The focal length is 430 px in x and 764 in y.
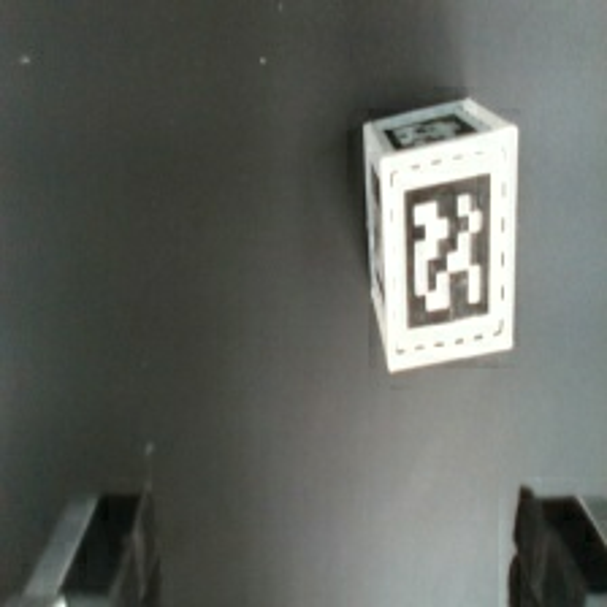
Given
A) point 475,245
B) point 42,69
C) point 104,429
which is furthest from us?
point 104,429

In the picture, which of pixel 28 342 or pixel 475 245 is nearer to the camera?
pixel 475 245

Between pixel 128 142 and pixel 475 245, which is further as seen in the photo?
pixel 128 142

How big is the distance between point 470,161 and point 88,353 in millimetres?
119

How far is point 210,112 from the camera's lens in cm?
12.4

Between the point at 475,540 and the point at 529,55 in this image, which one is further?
the point at 475,540

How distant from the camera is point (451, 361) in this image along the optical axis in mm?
140

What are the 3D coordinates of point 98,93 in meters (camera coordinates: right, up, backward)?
(-0.060, 0.033, -0.123)

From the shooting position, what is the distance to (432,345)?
0.106 m

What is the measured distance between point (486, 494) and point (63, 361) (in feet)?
0.475

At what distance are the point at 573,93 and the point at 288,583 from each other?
0.129m

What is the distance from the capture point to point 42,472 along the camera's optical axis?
14.7 centimetres

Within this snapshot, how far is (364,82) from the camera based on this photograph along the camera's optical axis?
0.123 meters

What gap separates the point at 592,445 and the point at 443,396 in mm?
54

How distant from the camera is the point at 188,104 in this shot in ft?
0.407

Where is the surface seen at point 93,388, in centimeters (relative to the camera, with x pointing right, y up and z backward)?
(-7.0, -1.7, -14.1)

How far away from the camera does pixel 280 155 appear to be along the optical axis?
127 mm

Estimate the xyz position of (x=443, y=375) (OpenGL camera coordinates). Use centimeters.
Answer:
(4.5, -1.4, -14.1)

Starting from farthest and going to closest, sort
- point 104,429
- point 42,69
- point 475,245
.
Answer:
1. point 104,429
2. point 42,69
3. point 475,245

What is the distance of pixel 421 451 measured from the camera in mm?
147

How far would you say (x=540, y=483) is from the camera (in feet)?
0.492

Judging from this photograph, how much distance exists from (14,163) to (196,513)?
0.276ft

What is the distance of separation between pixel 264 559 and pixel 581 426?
0.113 meters
